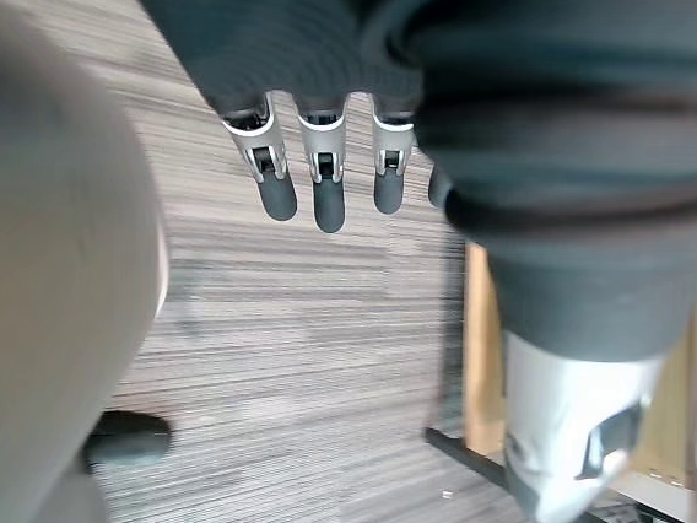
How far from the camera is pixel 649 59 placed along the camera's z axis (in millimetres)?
45

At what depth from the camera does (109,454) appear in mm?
486

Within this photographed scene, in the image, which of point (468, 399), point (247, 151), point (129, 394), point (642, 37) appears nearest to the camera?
point (642, 37)

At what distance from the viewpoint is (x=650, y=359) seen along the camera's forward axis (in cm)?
5.9

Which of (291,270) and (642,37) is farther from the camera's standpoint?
(291,270)

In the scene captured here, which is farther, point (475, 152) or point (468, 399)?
point (468, 399)

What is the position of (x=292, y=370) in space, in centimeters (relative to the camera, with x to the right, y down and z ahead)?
(-9.4, 18.3, 62.2)

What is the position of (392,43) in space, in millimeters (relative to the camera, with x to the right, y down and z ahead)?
(7, -36, 63)

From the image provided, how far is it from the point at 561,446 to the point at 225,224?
0.56 m

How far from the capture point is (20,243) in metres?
0.15

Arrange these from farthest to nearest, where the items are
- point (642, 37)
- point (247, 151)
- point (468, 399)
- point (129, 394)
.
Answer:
1. point (468, 399)
2. point (129, 394)
3. point (247, 151)
4. point (642, 37)

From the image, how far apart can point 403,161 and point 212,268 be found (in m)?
0.47

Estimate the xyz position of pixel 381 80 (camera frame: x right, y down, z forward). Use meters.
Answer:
(0.007, -0.037, 0.077)

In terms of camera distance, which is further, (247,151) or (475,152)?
(247,151)

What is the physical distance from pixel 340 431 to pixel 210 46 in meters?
0.69

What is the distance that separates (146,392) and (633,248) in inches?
23.47

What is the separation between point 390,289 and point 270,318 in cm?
24.1

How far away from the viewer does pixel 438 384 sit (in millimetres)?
773

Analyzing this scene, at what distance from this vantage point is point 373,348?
699 mm

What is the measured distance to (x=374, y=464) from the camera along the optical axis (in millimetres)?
694

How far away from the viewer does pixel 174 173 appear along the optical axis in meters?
0.54

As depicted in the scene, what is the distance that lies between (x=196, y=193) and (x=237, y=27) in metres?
0.53

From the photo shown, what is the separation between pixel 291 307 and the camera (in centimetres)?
62.2
